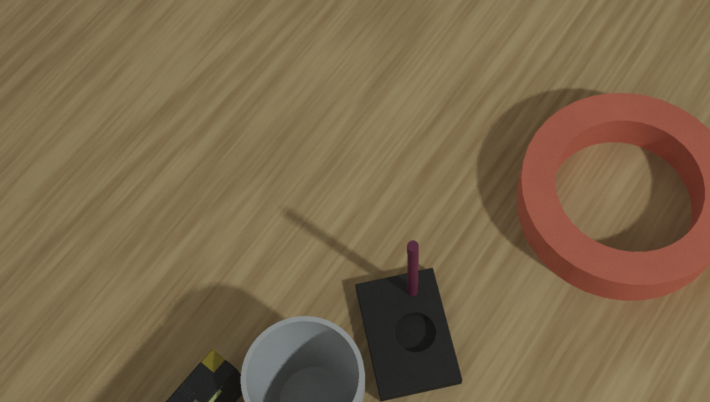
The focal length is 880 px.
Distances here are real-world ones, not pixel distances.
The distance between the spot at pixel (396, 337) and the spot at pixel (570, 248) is 3.9 inches.
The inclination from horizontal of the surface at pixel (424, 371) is 0°.
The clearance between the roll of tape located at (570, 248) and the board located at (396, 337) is 2.1 inches.
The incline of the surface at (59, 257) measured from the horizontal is 0°.
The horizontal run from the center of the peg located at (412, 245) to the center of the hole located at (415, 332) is 0.9 inches.
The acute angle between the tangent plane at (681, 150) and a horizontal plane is 89°.
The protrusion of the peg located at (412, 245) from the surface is 2.4 inches.
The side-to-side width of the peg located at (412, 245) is 0.2 inches.
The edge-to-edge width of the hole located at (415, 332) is 0.8 inches.
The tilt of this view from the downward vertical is 25°.
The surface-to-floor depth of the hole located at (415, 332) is 0.2 inches.
